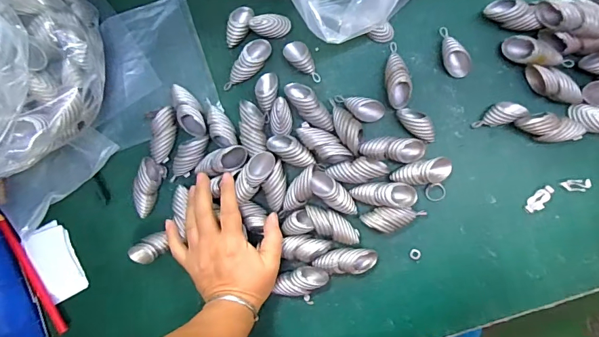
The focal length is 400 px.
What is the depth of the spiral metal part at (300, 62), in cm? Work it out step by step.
Endpoints: (287, 43), (320, 81)
Real size ≈ 5.6 cm
Apparent size = √((320 - 287)² + (81 - 43)²) = 50 px
Distance = focal length · real size / apparent size = 400 · 5.6 / 50 = 44.8 cm
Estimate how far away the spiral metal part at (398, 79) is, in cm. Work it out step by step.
Endpoints: (390, 42), (405, 107)
Real size ≈ 7.3 cm
Apparent size = √((405 - 390)² + (107 - 42)²) = 67 px
Distance = focal length · real size / apparent size = 400 · 7.3 / 67 = 43.6 cm
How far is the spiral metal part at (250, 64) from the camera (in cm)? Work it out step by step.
Endpoints: (261, 38), (226, 90)
Real size ≈ 7.1 cm
Apparent size = √((261 - 226)² + (90 - 38)²) = 63 px
Distance = focal length · real size / apparent size = 400 · 7.1 / 63 = 45.1 cm
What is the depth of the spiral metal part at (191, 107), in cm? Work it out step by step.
Endpoints: (180, 85), (193, 136)
Real size ≈ 6.0 cm
Apparent size = √((193 - 180)² + (136 - 85)²) = 53 px
Distance = focal length · real size / apparent size = 400 · 6.0 / 53 = 45.3 cm
